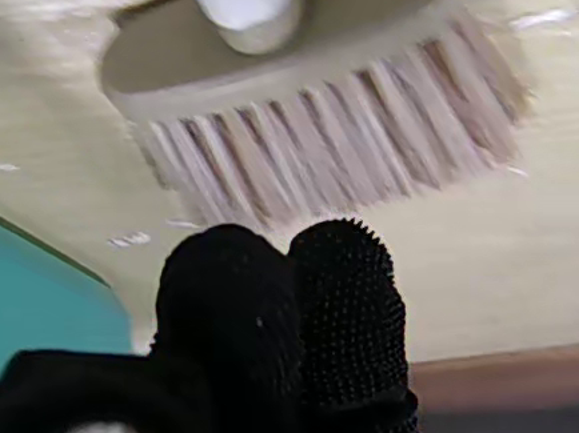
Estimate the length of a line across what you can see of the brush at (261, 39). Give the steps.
True span ≈ 8.5 cm
Endpoints: (118, 33), (496, 49)
Span in pixels = √((496 - 118)² + (49 - 33)²) = 378 px
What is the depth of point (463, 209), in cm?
25.8
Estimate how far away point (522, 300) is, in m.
0.352
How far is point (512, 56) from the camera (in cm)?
18.0
